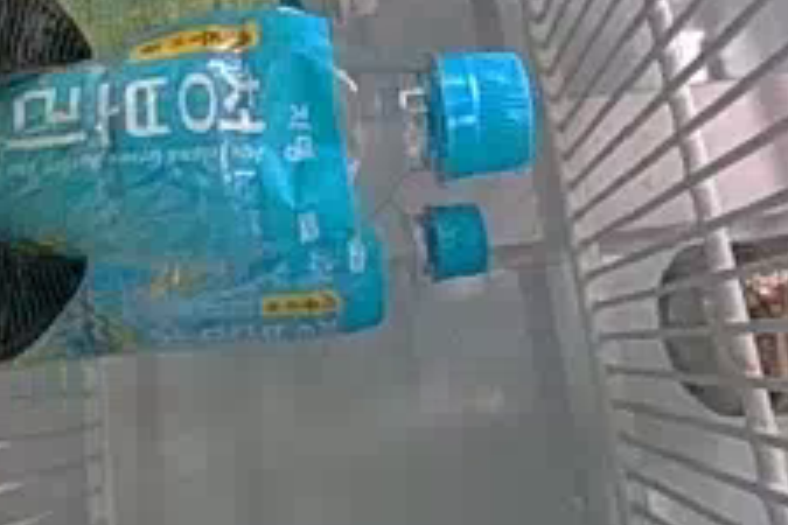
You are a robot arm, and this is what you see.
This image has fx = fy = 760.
From the image, the width of the cap at (481, 106) is estimated at 2cm.
The cap at (481, 106) has a depth from the camera of 17cm.
